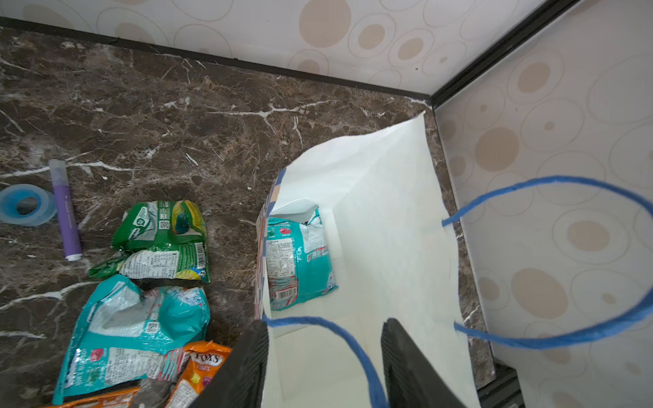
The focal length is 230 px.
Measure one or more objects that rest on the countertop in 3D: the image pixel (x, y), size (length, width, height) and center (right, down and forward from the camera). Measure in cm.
1. green snack packet: [161, 239]; [12.9, 10.3, 6.9]; [-23.2, 4.6, 32.2] cm

